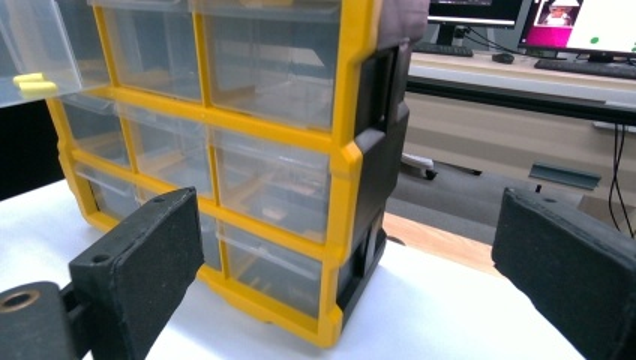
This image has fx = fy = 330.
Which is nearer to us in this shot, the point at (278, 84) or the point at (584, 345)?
The point at (584, 345) is closer to the camera.

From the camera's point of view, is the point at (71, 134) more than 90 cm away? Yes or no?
no

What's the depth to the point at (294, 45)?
Roughly 20.7 cm from the viewpoint.

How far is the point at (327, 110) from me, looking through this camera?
That's 21.5 cm.

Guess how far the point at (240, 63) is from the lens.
23.4 cm.

